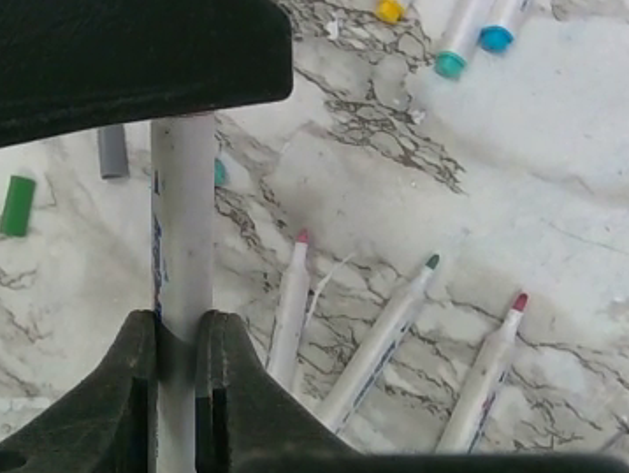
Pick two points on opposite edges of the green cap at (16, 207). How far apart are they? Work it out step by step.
Physical span ≈ 3.0 cm
Edge pixels: (12, 235), (22, 176)
Apparent span = √((22 − 12)² + (235 − 176)²) = 60 px
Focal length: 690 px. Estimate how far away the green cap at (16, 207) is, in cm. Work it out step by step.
Distance = focal length × physical span ÷ apparent span = 690 × 3.0 ÷ 60 = 34.5 cm
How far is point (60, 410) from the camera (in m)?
0.09
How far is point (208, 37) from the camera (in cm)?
9.5
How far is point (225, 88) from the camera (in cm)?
9.8
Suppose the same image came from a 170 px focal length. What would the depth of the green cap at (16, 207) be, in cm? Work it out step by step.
Distance = focal length × physical span ÷ apparent span = 170 × 3.0 ÷ 60 = 8.5 cm
